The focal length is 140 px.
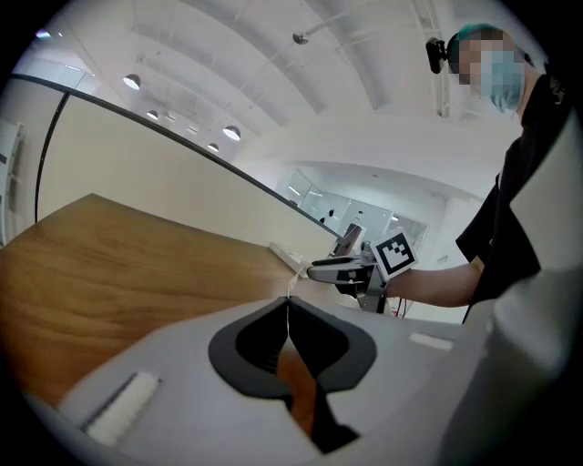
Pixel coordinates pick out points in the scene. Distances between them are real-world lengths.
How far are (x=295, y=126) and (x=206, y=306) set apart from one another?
4545 millimetres

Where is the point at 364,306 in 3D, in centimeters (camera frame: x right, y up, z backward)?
(14.5, -14.4, -21.9)

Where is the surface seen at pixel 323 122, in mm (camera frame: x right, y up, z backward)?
(868, 2599, -2748)

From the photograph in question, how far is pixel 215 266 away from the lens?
0.324 metres

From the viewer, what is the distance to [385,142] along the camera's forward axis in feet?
5.551

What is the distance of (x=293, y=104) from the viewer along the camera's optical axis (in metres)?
2.813

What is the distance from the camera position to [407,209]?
2.769 metres

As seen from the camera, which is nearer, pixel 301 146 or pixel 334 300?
pixel 334 300

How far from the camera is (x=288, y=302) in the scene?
0.098 meters

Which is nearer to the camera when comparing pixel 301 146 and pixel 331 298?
pixel 331 298

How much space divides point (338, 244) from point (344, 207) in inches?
111.19

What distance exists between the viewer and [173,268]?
225 millimetres

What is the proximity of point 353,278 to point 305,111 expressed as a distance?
425.8cm

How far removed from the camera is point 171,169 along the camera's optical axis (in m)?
0.347

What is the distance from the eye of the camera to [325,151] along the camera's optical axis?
2.518m

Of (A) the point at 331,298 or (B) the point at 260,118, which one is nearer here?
(A) the point at 331,298

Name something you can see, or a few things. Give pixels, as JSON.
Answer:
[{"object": "tape", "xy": [290, 290]}]

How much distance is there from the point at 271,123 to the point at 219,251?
4.902 m
